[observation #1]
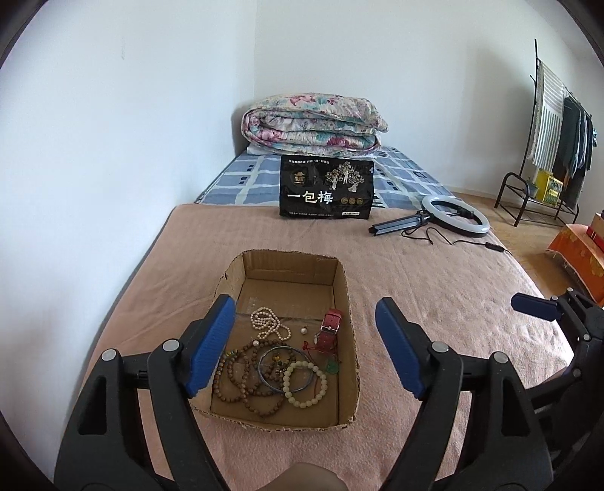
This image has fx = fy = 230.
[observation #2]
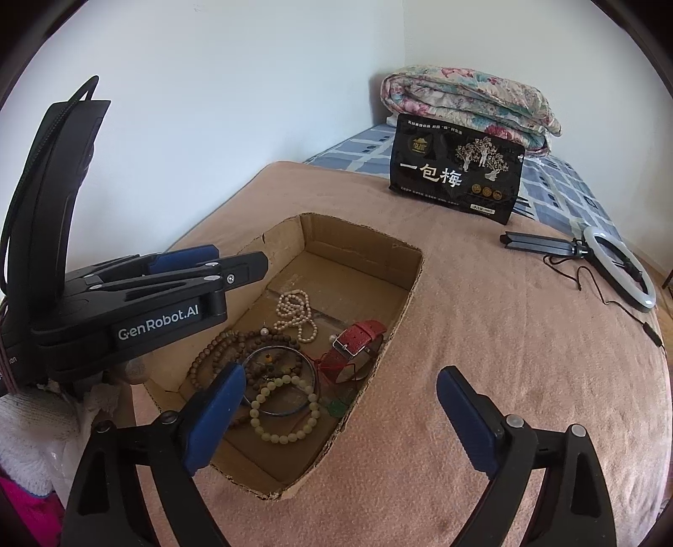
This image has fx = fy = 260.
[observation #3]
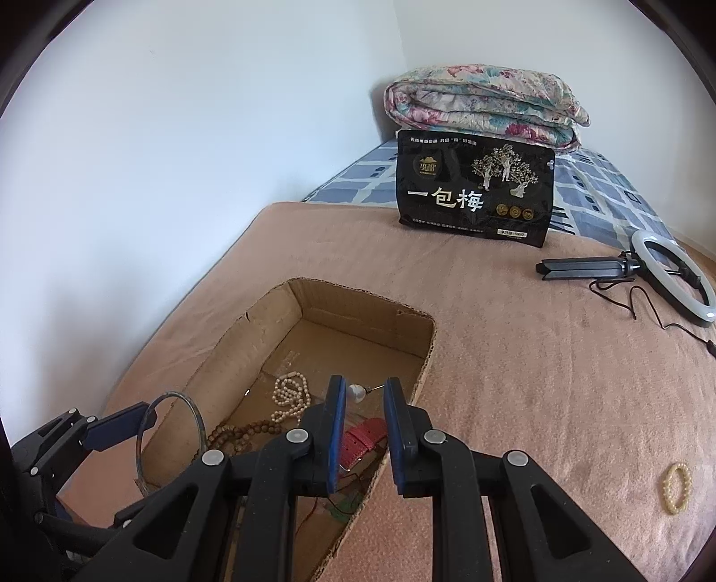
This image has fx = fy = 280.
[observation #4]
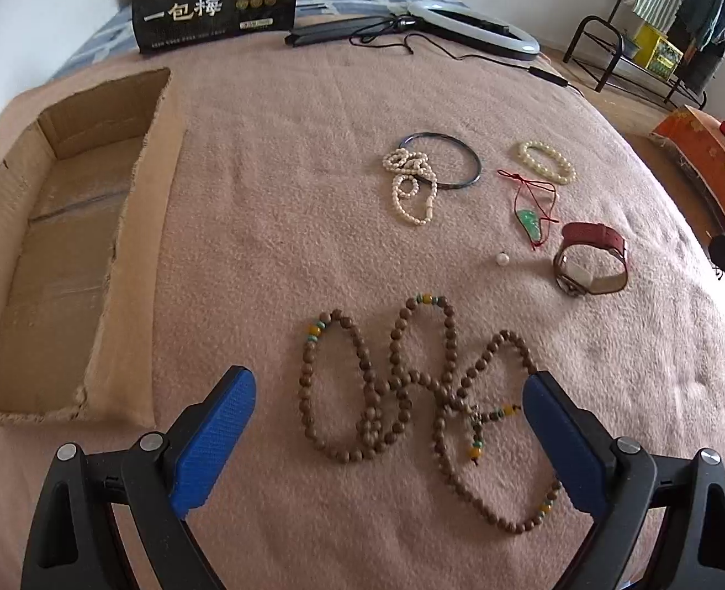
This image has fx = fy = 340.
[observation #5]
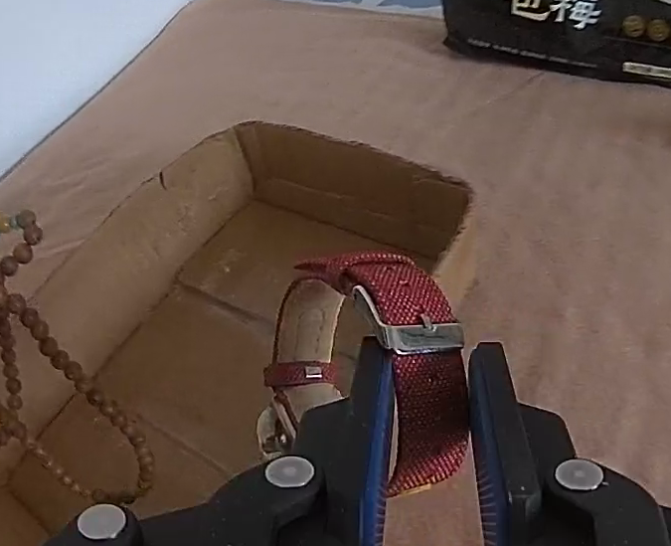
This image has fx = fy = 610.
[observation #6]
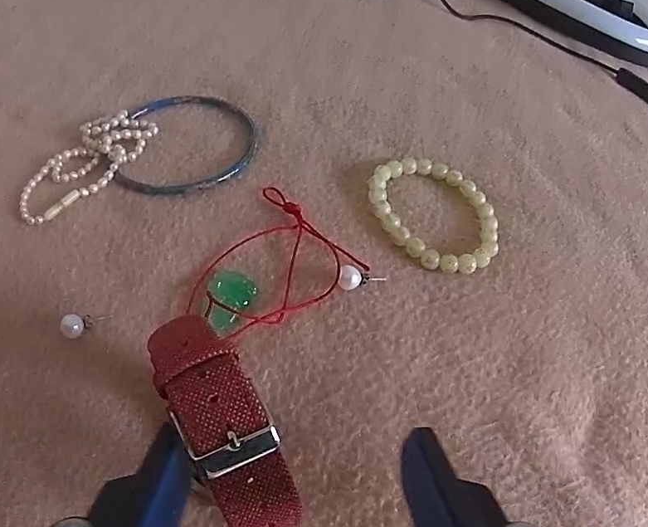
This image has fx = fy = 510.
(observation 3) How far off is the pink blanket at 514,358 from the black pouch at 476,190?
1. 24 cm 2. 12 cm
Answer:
1
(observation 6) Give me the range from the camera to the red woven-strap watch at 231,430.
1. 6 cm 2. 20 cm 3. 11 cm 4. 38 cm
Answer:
3
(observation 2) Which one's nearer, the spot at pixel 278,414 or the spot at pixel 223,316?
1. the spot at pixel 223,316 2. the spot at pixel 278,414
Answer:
1
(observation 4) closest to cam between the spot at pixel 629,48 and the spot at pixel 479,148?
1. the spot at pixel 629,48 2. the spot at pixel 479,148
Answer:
2
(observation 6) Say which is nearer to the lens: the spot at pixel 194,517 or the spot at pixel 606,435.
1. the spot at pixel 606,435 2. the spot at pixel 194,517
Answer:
2
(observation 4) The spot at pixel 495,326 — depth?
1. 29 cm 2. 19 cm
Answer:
2
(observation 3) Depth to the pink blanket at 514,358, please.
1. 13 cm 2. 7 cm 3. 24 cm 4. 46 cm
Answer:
3
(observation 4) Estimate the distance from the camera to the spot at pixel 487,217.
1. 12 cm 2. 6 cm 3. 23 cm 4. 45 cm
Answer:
3
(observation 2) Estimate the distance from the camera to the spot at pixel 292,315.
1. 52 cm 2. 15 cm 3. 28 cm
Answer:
3
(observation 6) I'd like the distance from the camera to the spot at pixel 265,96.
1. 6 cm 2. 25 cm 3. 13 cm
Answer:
2
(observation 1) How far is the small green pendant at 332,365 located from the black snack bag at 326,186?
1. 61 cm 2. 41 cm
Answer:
2
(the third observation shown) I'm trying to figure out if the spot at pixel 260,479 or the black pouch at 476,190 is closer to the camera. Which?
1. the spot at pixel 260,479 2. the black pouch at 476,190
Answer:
1
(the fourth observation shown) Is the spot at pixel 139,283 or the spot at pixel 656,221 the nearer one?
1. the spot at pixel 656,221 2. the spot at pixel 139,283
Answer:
2
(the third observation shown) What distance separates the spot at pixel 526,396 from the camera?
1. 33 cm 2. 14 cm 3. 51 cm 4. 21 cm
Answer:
4
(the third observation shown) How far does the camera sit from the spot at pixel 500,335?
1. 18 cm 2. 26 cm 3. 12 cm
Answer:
2
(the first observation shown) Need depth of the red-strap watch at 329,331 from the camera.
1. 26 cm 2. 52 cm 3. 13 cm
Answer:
1
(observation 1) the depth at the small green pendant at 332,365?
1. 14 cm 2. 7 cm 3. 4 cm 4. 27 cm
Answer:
4
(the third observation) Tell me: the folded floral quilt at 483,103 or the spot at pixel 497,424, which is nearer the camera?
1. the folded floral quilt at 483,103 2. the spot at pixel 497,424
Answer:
2
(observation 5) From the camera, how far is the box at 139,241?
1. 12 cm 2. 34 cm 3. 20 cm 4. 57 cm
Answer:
2
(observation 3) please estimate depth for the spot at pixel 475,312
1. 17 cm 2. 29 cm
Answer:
2
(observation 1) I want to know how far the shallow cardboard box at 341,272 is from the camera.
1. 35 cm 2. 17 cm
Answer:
1
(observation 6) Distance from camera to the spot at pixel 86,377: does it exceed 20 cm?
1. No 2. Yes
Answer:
1
